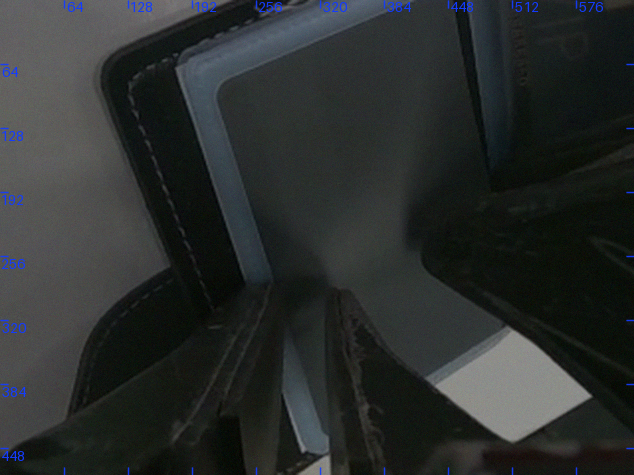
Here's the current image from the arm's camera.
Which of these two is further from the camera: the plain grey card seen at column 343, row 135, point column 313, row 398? Point column 313, row 398.
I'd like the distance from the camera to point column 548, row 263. 139 mm.
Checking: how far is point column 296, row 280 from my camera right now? 152 mm.
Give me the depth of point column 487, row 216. 144 mm.
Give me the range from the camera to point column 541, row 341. 142 mm.
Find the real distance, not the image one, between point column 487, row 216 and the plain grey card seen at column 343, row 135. 31 mm.
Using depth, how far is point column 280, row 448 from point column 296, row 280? 42 mm.
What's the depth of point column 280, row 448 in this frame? 171 mm.
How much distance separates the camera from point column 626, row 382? 132 mm.
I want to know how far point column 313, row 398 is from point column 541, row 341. 51 mm.
